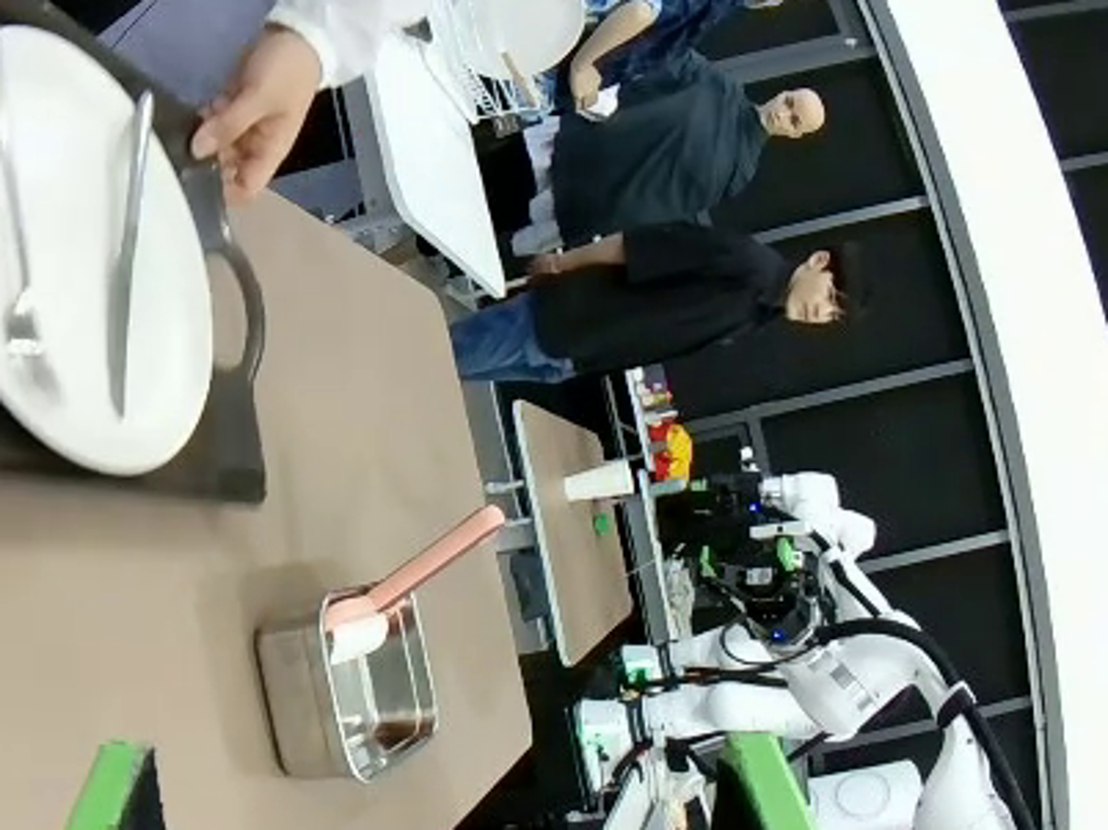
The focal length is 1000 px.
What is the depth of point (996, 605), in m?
3.221
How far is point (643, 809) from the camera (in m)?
2.390
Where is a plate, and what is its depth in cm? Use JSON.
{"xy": [64, 108], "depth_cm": 51.9}
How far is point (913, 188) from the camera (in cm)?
326.7
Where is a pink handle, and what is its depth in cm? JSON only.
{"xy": [480, 522], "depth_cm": 67.0}
